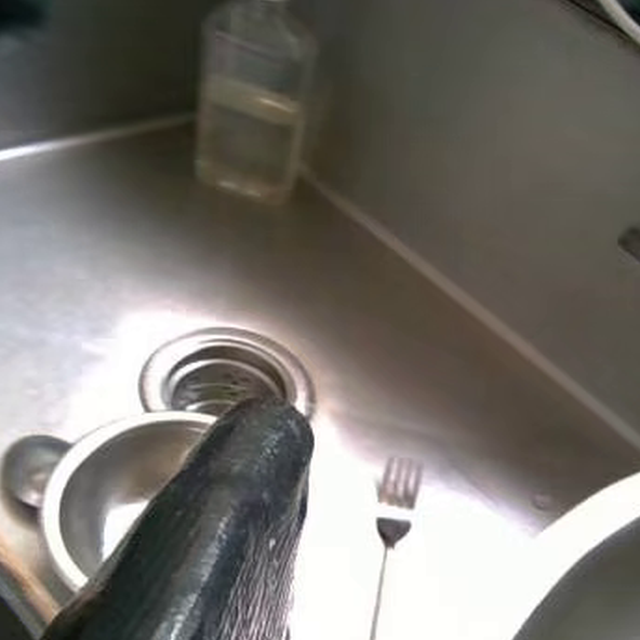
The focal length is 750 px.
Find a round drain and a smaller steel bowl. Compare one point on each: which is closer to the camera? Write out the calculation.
Round drain: pixel (209, 371), depth ≈ 48.2 cm
Smaller steel bowl: pixel (108, 475), depth ≈ 38.6 cm
Compare the depths: 38.6 < 48.2
Closer to the camera: smaller steel bowl
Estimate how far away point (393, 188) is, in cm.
57.7
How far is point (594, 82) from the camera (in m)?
0.44
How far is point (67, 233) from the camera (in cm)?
51.0
